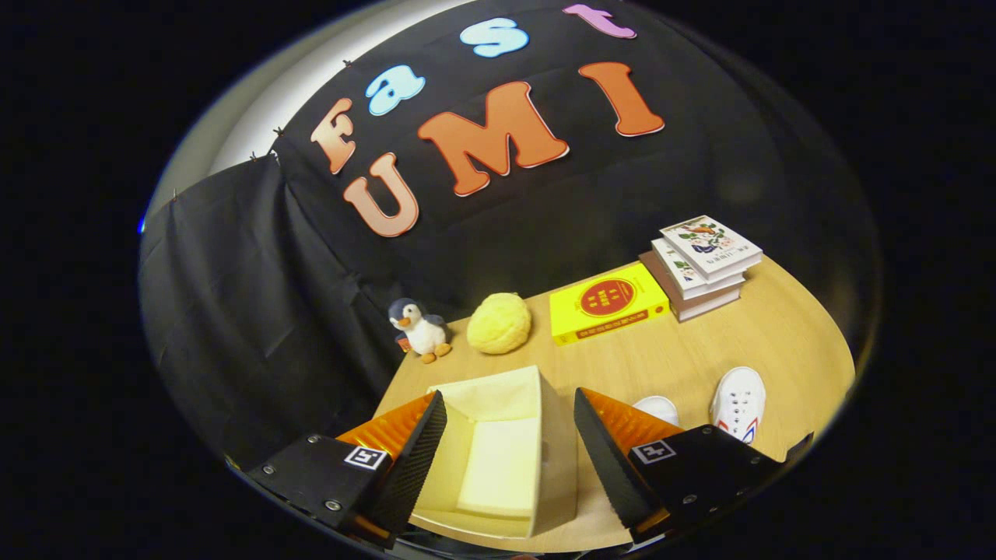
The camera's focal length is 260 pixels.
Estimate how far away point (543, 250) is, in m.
0.769
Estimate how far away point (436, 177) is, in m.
0.696
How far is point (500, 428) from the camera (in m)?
0.403
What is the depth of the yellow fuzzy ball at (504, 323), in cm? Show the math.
Physical span ≈ 14.3 cm
Endpoints: (468, 323), (531, 323)
Apparent span = 531 - 468 = 63 px
Distance = focal length × physical span / apparent span = 260 × 14.3 / 63 = 59.0 cm
